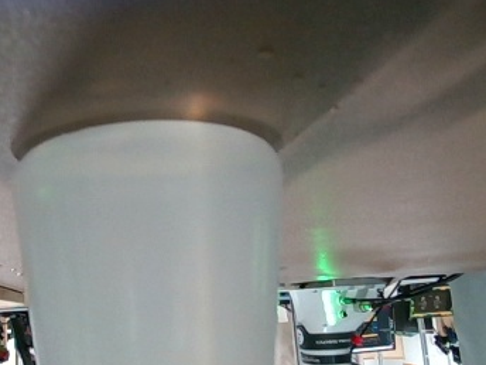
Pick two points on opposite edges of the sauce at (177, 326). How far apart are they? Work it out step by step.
Real size: about 5.9 cm
Edge pixels: (33, 326), (274, 326)
Size in the image = 274 - 33 = 241 px
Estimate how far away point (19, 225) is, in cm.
13.9
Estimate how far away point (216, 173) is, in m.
0.122
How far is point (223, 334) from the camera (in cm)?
12.3
